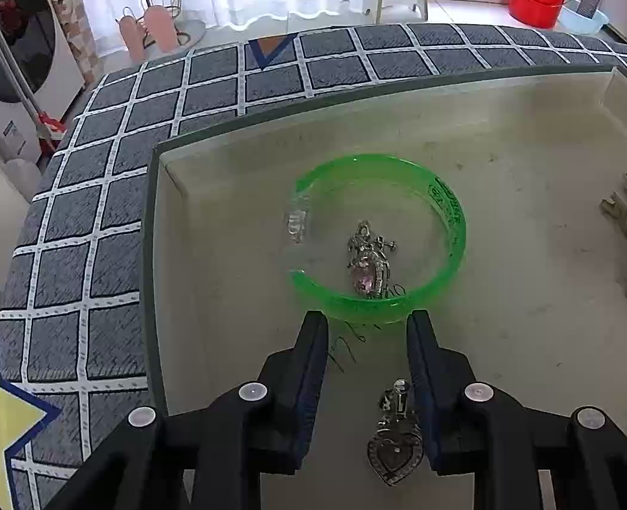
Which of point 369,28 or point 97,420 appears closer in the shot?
point 97,420

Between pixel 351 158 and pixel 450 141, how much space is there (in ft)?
0.190

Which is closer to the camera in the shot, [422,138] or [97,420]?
[97,420]

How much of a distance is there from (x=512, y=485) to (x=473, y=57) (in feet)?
0.874

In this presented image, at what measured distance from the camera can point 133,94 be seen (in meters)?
0.239

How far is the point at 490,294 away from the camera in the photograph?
132 mm

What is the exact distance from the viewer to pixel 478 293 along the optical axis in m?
0.133

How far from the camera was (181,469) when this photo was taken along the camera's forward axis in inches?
2.74

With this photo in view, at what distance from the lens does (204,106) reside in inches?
8.60

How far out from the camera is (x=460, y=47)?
9.03 inches

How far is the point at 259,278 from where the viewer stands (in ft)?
0.484

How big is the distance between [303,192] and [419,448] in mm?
112

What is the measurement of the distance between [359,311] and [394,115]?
97mm

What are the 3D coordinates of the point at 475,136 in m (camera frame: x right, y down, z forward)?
(0.085, -0.063, 0.176)

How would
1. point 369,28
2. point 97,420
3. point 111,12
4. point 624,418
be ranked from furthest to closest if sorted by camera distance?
point 111,12
point 369,28
point 97,420
point 624,418

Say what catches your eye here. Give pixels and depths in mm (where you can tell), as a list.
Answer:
- washing machine (35,28)
- silver heart pendant (394,447): 105 mm
- green bangle (448,213)
- pink-stone pendant (370,267): 140 mm
- cream tray (484,104): 170 mm

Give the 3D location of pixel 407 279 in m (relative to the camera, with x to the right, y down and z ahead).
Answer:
(0.036, 0.010, 0.139)

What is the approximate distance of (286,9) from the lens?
1429 mm
